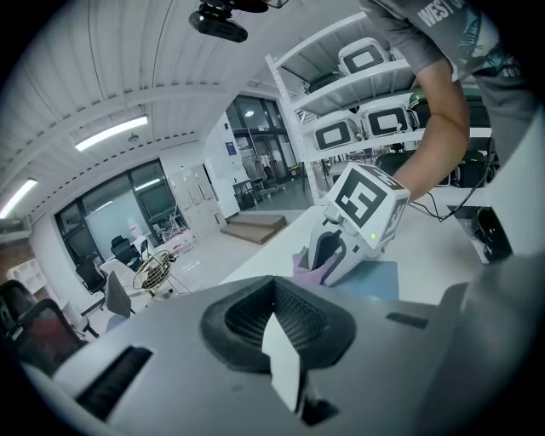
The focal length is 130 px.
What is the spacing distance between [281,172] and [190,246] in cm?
449.4

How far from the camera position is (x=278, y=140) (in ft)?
17.87

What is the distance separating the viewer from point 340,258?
7.00 inches

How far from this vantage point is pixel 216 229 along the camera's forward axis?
3224 millimetres

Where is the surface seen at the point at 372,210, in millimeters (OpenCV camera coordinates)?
(102, -5, 113)

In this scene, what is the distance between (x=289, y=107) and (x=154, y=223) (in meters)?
3.92

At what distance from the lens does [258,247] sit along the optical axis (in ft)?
6.66

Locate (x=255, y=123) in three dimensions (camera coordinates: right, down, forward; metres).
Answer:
(-0.766, -3.939, 4.799)

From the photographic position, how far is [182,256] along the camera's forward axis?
2.56 meters

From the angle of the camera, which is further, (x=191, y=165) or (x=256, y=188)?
(x=256, y=188)

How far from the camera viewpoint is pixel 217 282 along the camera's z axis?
4.989 feet

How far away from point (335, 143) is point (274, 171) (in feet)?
15.58

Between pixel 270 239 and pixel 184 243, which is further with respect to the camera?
pixel 184 243

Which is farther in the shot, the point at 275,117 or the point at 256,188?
the point at 275,117

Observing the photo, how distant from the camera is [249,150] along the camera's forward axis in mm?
4655

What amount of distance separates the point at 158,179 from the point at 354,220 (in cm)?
419.0

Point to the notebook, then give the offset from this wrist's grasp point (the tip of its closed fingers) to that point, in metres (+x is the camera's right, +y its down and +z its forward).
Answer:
[375, 279], offset (0.182, 0.066, 0.078)

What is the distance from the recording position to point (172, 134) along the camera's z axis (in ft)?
8.11
